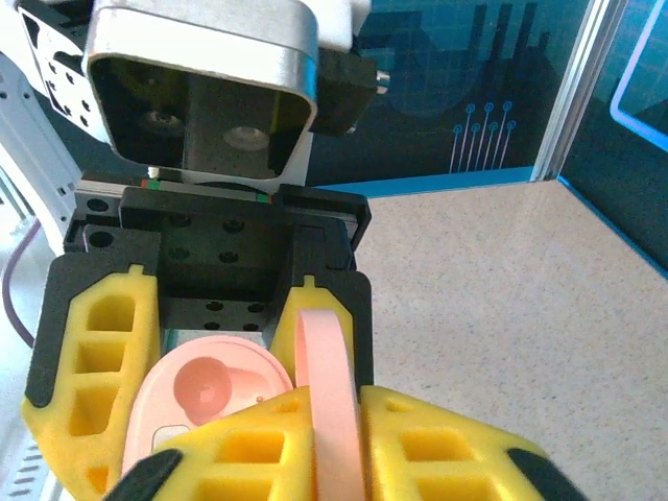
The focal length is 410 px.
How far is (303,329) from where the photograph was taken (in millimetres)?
93

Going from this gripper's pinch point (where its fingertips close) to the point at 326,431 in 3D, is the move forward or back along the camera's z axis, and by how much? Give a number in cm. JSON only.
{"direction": "back", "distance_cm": 2.1}

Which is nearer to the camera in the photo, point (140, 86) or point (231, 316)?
point (140, 86)

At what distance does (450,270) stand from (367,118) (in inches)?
12.88

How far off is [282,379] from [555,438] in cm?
43.4

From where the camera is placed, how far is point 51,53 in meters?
0.197

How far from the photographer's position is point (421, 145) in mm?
806

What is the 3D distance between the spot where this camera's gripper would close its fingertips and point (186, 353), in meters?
0.042

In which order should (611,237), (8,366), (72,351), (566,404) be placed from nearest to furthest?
(72,351), (566,404), (8,366), (611,237)

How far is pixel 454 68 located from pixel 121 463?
2.537 feet

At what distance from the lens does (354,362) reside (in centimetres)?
12.0

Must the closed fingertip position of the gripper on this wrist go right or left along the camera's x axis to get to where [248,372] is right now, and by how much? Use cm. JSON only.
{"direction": "left", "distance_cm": 2.4}

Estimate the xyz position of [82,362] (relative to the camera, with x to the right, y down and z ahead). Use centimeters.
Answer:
(-6.3, 2.7, 10.1)

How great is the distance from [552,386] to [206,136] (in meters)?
0.506

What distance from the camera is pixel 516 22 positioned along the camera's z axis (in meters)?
0.683

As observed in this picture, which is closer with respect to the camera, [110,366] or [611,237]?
[110,366]

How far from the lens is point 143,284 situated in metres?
0.110

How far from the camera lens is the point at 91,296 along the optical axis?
0.104m

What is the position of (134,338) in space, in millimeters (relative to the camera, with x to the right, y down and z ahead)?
(-52, 22, 105)

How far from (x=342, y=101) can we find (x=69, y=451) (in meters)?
0.103

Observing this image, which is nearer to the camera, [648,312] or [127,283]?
[127,283]

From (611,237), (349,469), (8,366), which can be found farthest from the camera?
(611,237)

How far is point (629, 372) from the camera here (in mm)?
484

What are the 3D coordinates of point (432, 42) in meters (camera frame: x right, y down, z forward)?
(0.164, -0.358, 0.684)

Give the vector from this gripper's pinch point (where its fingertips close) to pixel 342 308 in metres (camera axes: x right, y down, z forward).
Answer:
(0.001, -0.018, 0.030)

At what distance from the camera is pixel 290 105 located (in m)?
0.081

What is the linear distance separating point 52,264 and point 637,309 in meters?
0.673
